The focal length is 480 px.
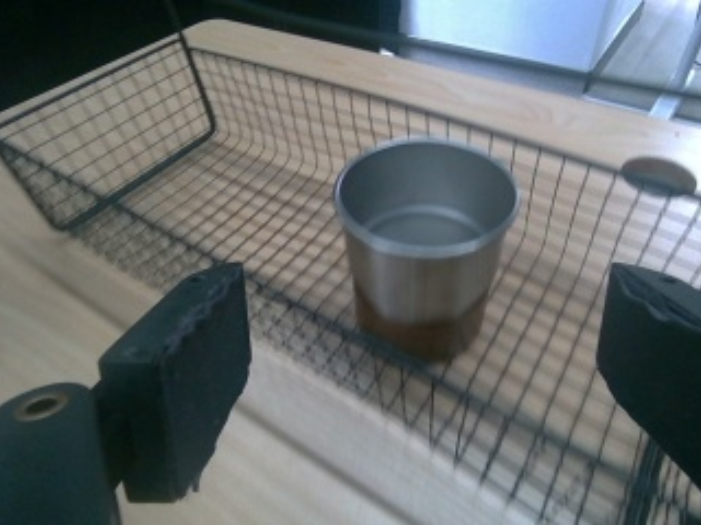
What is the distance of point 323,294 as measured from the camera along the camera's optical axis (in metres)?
0.276

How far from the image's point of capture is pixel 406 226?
242mm

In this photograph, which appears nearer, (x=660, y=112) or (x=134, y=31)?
(x=134, y=31)

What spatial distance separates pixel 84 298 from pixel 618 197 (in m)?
0.349

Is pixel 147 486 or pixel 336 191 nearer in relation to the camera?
pixel 147 486

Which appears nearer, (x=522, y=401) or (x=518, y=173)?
(x=522, y=401)

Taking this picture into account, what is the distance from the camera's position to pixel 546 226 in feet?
0.968

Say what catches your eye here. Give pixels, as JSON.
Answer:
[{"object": "wire basket", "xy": [117, 141]}]

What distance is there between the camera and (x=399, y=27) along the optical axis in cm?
202.4

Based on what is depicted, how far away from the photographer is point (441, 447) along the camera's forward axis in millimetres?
210

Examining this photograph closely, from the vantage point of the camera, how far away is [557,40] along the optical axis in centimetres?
166.9

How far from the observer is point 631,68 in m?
1.776

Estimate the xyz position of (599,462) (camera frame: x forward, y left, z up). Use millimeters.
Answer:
(127, -69, -56)

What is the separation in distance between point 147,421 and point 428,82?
0.443 meters

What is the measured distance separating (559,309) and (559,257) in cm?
4.1

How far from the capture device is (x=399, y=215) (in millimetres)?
246

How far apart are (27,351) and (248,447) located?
0.475 feet

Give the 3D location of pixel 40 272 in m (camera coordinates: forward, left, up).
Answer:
(0.315, 0.196, -0.006)
